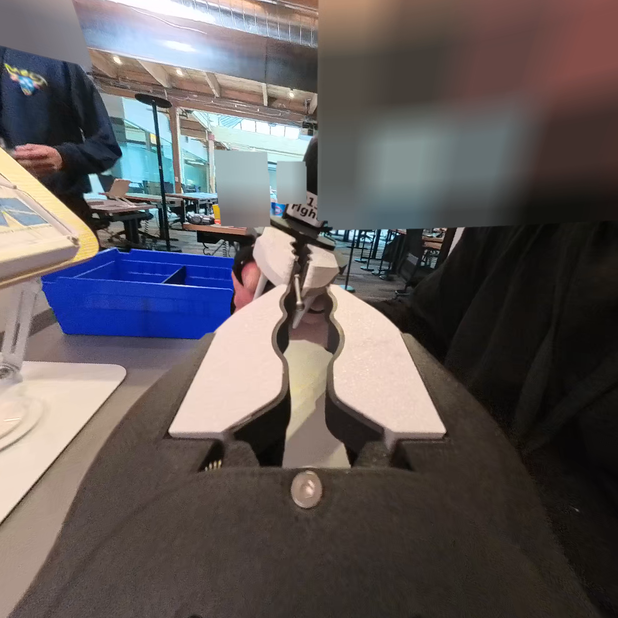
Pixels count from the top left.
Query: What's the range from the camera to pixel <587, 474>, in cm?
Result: Roughly 18.9 centimetres.
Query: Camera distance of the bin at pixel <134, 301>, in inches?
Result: It's roughly 15.9 inches from the lens.
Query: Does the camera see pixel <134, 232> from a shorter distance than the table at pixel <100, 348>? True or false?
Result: False
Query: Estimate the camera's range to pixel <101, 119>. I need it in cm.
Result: Maybe 110.0 centimetres.
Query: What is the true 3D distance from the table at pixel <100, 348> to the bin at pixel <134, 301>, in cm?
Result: Estimated: 8.8 centimetres.
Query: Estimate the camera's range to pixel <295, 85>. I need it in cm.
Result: I'd say 351.9 centimetres.
